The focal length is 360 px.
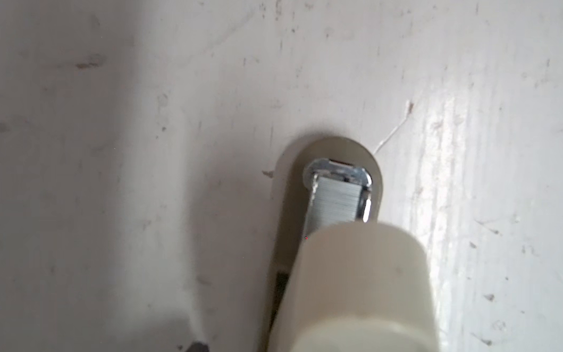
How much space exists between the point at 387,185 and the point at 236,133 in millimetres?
48

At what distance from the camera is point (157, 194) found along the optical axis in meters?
0.109

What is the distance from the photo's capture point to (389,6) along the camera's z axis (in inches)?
4.06

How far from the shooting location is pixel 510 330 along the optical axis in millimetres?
114

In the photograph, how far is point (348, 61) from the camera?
105 millimetres

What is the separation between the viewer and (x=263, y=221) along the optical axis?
110mm

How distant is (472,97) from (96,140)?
0.371 ft

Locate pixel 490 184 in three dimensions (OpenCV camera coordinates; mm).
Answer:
(66, 2, 109)

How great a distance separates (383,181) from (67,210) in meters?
0.093

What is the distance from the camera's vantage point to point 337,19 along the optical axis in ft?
0.340

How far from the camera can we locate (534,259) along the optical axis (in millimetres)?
111

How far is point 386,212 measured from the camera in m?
0.110

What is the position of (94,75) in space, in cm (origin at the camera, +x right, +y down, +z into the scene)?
(-5.3, -2.7, 10.6)

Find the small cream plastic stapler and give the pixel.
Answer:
[345,300]

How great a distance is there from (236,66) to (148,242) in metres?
0.055
